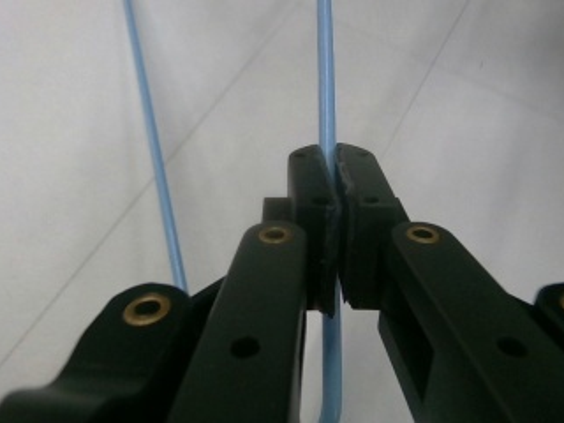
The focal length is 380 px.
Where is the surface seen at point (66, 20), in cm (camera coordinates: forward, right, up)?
(23.4, -12.9, 11.5)

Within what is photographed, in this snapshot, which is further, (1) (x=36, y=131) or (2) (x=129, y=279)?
(1) (x=36, y=131)

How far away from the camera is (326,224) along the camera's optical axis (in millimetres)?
88

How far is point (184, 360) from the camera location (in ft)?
0.204

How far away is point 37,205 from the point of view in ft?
0.604

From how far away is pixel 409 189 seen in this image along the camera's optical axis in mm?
188

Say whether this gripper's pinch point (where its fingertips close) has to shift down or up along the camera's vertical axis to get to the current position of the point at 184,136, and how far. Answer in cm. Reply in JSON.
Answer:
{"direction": "up", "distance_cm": 3.4}

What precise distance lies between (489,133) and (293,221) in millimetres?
164

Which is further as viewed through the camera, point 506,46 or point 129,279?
point 506,46

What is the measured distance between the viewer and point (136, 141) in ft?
0.653

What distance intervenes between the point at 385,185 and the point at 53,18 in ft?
0.789

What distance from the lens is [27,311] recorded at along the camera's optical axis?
0.539ft

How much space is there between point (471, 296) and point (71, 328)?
6.22 inches

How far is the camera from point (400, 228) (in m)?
0.081

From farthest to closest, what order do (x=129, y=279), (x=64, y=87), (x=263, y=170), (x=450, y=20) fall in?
(x=450, y=20), (x=64, y=87), (x=263, y=170), (x=129, y=279)

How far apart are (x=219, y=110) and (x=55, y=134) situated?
0.084 meters

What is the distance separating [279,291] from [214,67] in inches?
7.31

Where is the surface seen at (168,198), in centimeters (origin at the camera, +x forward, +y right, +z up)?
(18.6, -5.4, 0.6)

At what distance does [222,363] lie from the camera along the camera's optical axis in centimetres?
5.1

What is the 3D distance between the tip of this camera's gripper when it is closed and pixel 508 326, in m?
0.061

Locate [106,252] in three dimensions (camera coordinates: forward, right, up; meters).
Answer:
(0.175, -0.078, -0.019)

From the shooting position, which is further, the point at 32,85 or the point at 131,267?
the point at 32,85

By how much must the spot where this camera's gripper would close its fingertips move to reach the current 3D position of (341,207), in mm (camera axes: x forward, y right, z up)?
(-11, 5, -4)

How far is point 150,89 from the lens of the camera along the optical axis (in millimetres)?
213

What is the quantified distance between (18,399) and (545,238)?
0.205 m

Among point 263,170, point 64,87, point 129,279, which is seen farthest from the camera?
point 64,87

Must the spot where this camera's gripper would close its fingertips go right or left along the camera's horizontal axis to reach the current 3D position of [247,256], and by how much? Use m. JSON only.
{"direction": "left", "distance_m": 0.017}
